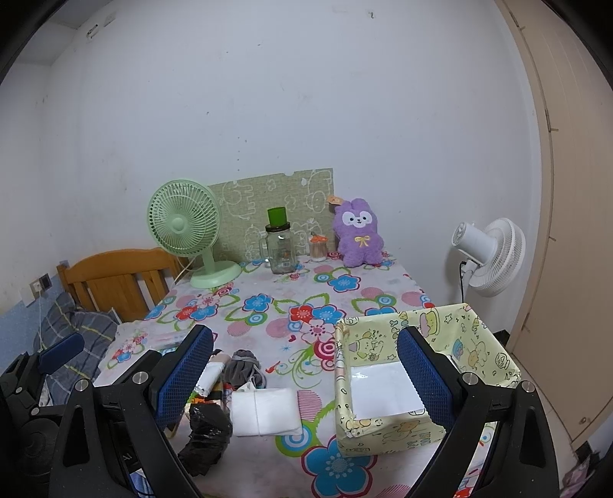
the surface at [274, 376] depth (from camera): 33.6cm
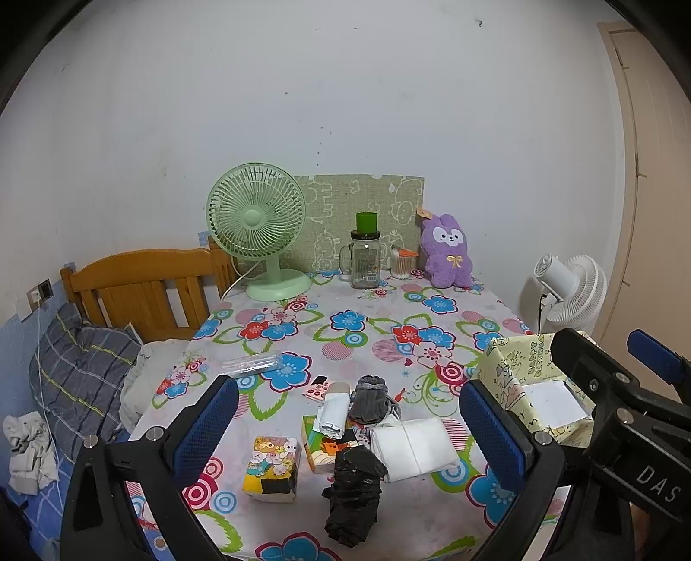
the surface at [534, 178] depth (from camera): 67.5cm
